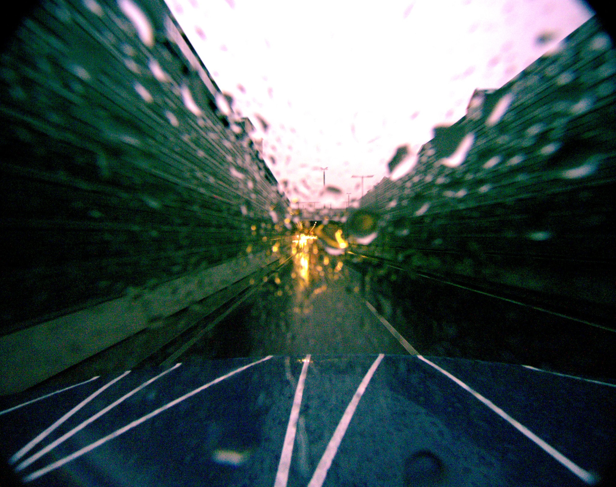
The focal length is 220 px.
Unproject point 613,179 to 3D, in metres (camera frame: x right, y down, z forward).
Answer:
(5.58, -1.22, 3.96)

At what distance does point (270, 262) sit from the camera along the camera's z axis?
48.7ft

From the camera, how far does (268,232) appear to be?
14.3 meters

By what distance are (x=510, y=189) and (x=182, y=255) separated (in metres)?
8.58

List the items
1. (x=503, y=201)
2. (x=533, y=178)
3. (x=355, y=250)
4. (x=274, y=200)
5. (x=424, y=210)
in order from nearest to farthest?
(x=533, y=178) < (x=503, y=201) < (x=424, y=210) < (x=274, y=200) < (x=355, y=250)

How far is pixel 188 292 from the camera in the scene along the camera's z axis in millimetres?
4875

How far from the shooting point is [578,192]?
174 inches

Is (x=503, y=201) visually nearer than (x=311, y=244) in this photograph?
Yes

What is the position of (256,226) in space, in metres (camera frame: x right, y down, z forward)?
(-2.75, -1.00, 11.29)

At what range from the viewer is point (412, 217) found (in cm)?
1164

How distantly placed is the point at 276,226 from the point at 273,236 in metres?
1.76

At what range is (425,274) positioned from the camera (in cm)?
1001

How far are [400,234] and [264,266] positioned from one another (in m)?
8.48

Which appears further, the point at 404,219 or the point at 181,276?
the point at 404,219

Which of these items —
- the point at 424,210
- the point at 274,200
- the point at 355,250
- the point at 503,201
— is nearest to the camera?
the point at 503,201

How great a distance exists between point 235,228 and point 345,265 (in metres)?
8.63

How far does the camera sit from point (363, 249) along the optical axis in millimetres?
22416

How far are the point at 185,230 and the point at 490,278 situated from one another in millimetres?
8423

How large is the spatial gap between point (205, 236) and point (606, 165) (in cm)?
859

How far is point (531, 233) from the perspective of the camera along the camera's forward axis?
5401mm

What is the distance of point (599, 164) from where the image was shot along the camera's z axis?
4137mm

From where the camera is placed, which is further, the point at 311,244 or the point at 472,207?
the point at 311,244

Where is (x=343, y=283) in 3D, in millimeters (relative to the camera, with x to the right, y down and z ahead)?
(1379, 1493, 8682)
